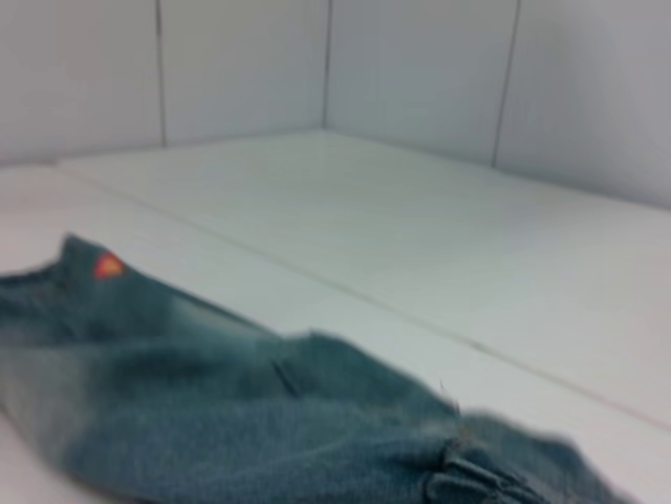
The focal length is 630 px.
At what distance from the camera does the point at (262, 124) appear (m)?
Approximately 1.177 m
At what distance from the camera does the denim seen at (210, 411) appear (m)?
Approximately 0.358 m
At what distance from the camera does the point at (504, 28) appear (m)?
Approximately 1.020 m
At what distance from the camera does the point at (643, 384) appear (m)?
Approximately 0.470 m
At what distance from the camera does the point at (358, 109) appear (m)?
Approximately 1.231 m
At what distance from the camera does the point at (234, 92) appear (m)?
Approximately 1.106 m
